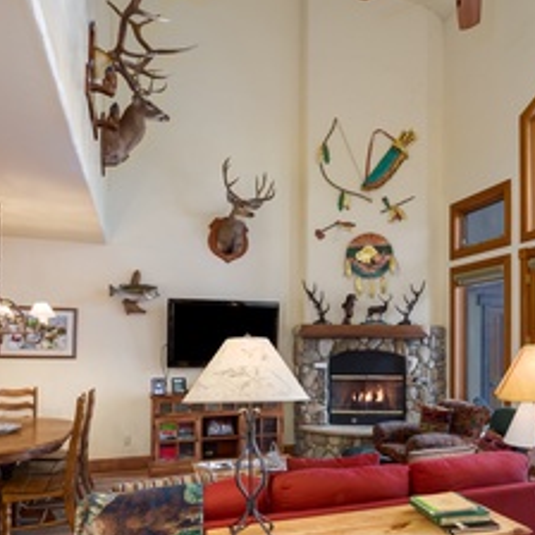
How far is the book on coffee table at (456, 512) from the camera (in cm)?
193.9
